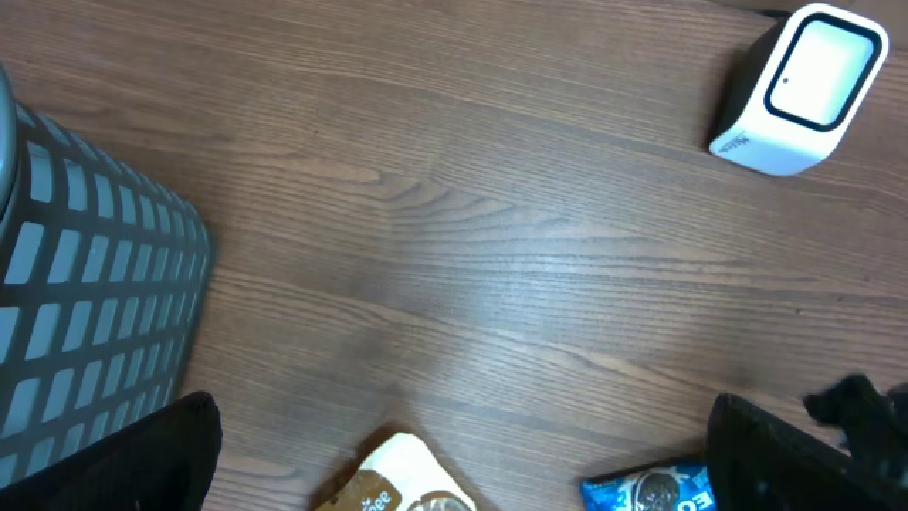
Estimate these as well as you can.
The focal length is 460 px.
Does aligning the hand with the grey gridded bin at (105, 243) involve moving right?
No
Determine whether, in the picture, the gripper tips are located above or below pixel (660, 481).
Above
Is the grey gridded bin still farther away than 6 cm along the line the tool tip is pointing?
Yes
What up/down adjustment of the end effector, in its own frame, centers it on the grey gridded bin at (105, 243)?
Down: 2.7 cm
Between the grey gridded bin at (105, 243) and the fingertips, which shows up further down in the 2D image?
The fingertips
